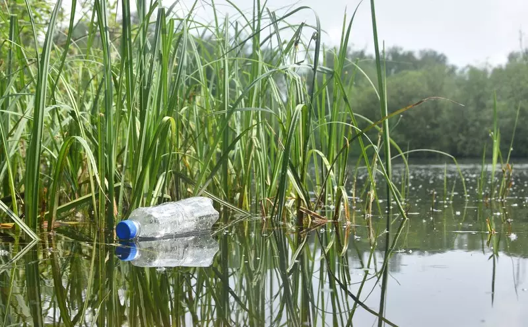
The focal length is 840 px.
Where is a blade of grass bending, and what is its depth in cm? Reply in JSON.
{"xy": [286, 162], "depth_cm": 145.1}
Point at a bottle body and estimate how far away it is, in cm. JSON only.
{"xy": [169, 219], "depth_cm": 152.0}
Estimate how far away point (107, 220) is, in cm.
145.3
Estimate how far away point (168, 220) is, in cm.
151.7
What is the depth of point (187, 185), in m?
1.838
